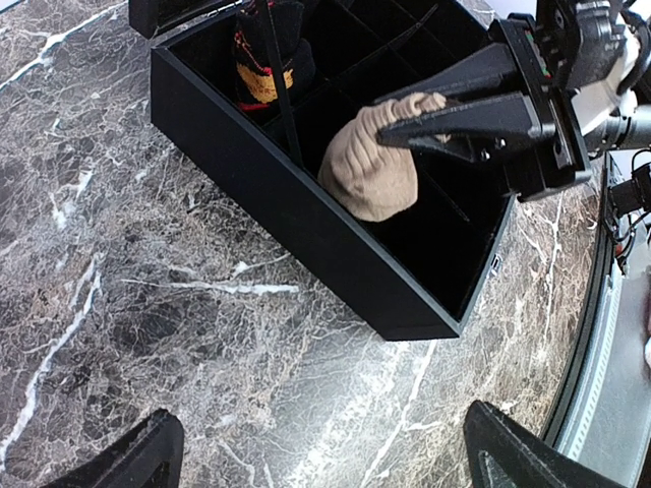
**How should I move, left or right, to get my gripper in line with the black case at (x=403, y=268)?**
right

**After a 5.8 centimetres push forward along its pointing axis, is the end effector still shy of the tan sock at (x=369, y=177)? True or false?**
true

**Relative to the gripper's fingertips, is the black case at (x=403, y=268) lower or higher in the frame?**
higher

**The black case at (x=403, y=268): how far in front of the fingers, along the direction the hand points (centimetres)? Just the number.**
9.8

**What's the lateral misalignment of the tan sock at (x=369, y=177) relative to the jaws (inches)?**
right 1.0

